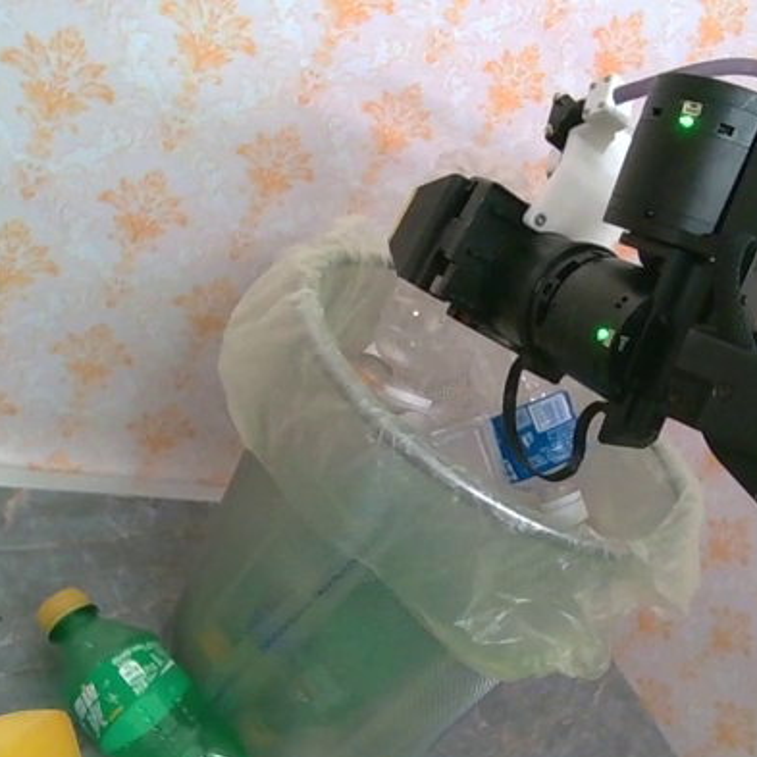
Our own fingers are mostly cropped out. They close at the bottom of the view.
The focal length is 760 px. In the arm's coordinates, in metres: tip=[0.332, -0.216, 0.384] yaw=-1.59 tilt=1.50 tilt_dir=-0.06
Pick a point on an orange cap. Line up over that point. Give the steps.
Orange cap: pixel (72, 598)
Spot straight below the gripper: below the picture
Offset right in the picture: about -0.083 m
Offset up in the picture: about 0.293 m
Picture right, in the arm's axes = (cos(yaw), sin(yaw)) = (cos(-1.59), sin(-1.59)) = (-0.019, -1.000)
Picture up, in the arm's axes = (-sin(yaw), cos(yaw)) = (1.000, -0.019)
Move = offset right * picture right + offset up * picture up = -0.083 * (-0.019, -1.000) + 0.293 * (1.000, -0.019) = (0.295, 0.077) m
New position = tip + move = (0.332, -0.216) + (0.295, 0.077) = (0.627, -0.139) m
Length of the move = sqrt(0.295^2 + 0.077^2) = 0.305 m
Lined up already (within 0.02 m)? 0.305 >= 0.02, so no
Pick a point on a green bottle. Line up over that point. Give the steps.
Green bottle: pixel (131, 698)
Spot straight below the gripper: below the picture
Offset right in the picture: about -0.025 m
Offset up in the picture: about 0.235 m
Picture right, in the arm's axes = (cos(yaw), sin(yaw)) = (cos(-1.59), sin(-1.59)) = (-0.019, -1.000)
Picture up, in the arm's axes = (-sin(yaw), cos(yaw)) = (1.000, -0.019)
Move = offset right * picture right + offset up * picture up = -0.025 * (-0.019, -1.000) + 0.235 * (1.000, -0.019) = (0.235, 0.021) m
New position = tip + move = (0.332, -0.216) + (0.235, 0.021) = (0.567, -0.195) m
Length of the move = sqrt(0.235^2 + 0.021^2) = 0.236 m
Lined up already (within 0.02 m)? 0.236 >= 0.02, so no
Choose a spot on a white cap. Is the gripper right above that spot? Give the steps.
White cap: pixel (573, 505)
Spot straight below the gripper: below the picture
Offset right in the picture: about 0.183 m
Offset up in the picture: about 0.381 m
Picture right, in the arm's axes = (cos(yaw), sin(yaw)) = (cos(-1.59), sin(-1.59)) = (-0.019, -1.000)
Picture up, in the arm's axes = (-sin(yaw), cos(yaw)) = (1.000, -0.019)
Move = offset right * picture right + offset up * picture up = 0.183 * (-0.019, -1.000) + 0.381 * (1.000, -0.019) = (0.378, -0.190) m
New position = tip + move = (0.332, -0.216) + (0.378, -0.190) = (0.710, -0.406) m
Length of the move = sqrt(0.378^2 + (-0.190)^2) = 0.423 m
Lined up (within 0.02 m)? 0.423 >= 0.02, so no
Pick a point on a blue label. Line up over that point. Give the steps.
Blue label: pixel (546, 422)
Spot straight below the gripper: below the picture
Offset right in the picture: about 0.131 m
Offset up in the picture: about 0.384 m
Picture right, in the arm's axes = (cos(yaw), sin(yaw)) = (cos(-1.59), sin(-1.59)) = (-0.019, -1.000)
Picture up, in the arm's axes = (-sin(yaw), cos(yaw)) = (1.000, -0.019)
Move = offset right * picture right + offset up * picture up = 0.131 * (-0.019, -1.000) + 0.384 * (1.000, -0.019) = (0.382, -0.138) m
New position = tip + move = (0.332, -0.216) + (0.382, -0.138) = (0.714, -0.354) m
Length of the move = sqrt(0.382^2 + (-0.138)^2) = 0.406 m
Lined up already (within 0.02 m)? 0.406 >= 0.02, so no
